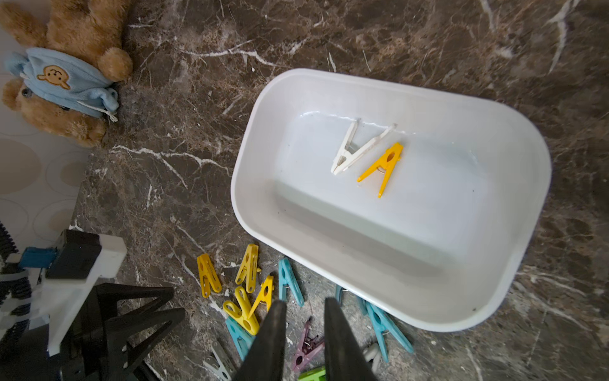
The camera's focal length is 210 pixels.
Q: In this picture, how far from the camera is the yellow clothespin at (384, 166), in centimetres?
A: 22.1
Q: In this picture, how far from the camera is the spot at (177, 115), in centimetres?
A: 36.3
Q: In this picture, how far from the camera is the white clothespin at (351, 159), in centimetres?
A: 23.2
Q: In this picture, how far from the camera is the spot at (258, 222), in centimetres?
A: 23.4
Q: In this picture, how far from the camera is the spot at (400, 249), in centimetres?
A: 22.3
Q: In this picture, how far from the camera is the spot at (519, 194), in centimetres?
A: 15.1
